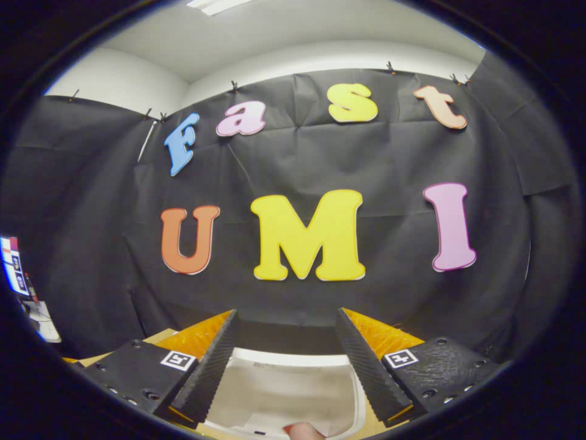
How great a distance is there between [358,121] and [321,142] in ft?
0.567

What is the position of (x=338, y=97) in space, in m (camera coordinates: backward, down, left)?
(-0.616, -0.560, -0.185)

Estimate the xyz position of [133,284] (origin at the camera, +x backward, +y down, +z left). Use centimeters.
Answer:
(-68.7, 36.6, 81.7)

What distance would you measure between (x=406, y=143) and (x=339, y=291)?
0.595 m

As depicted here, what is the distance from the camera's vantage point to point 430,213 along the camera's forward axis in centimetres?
47.7

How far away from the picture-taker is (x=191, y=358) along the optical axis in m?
0.060

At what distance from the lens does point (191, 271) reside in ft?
2.138

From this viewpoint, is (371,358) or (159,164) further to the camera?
(159,164)

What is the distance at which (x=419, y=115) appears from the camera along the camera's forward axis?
50.6 cm

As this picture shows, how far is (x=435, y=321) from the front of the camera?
0.425 meters

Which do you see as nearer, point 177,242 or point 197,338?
point 197,338

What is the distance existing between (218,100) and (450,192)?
1.136 metres

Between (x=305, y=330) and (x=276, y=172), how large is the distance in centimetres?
61.1

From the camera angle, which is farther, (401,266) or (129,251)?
(129,251)

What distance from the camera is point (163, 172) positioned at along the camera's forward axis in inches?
30.83

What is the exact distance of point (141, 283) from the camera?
689 millimetres

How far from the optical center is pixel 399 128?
1.777 feet

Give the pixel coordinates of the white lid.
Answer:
[287,391]
